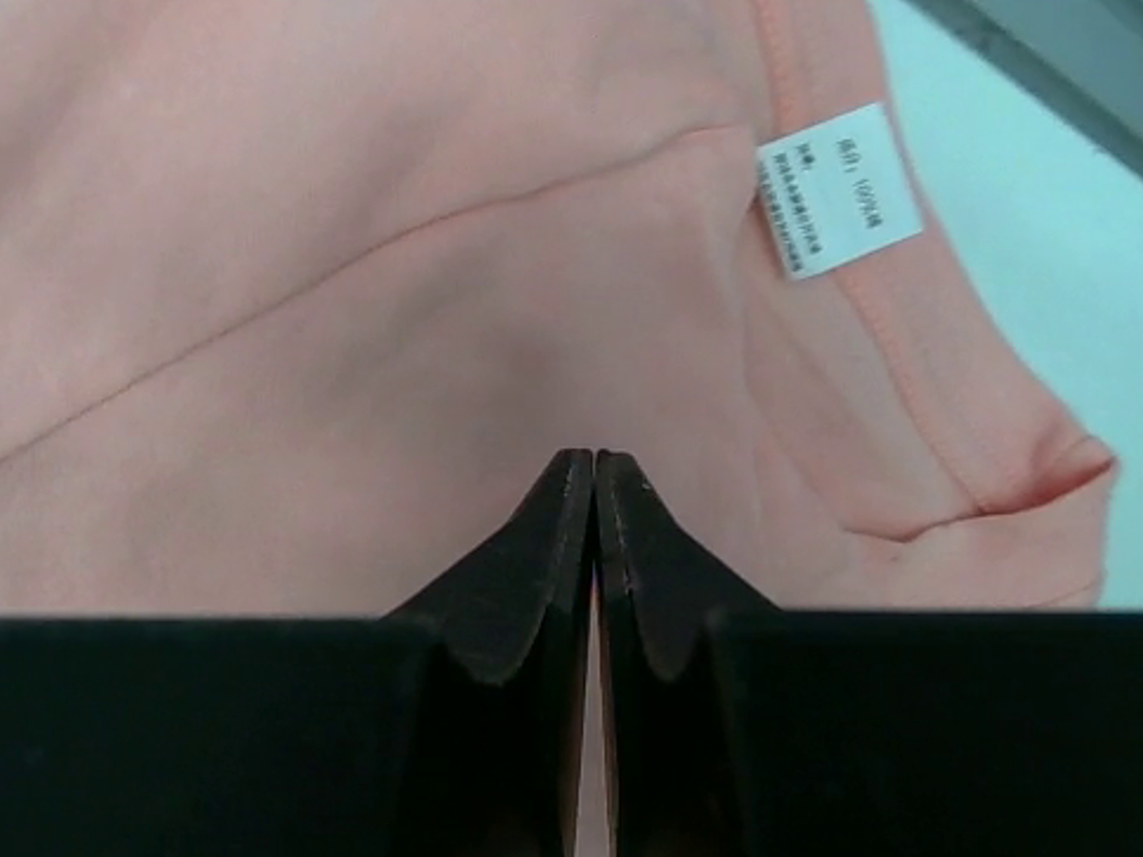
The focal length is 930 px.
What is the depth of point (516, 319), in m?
0.16
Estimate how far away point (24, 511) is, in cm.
13.5
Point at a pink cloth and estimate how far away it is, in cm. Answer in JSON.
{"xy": [308, 119], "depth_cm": 14.5}
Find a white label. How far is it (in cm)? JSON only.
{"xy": [839, 199], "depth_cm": 17.7}
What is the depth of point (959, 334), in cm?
18.3
